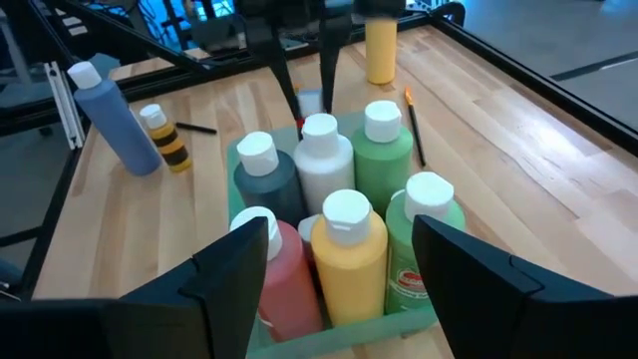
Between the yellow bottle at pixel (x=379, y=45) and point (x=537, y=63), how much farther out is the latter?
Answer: around 155.0 centimetres
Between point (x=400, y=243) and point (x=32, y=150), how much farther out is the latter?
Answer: around 189.8 centimetres
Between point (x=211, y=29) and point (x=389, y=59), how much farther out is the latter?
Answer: around 27.2 centimetres
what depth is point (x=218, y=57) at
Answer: around 67.8 centimetres
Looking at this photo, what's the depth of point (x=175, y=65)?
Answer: around 62.9 centimetres
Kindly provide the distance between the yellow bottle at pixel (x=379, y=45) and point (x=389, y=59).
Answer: around 3.2 centimetres
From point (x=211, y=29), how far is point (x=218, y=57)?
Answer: around 44.2 centimetres
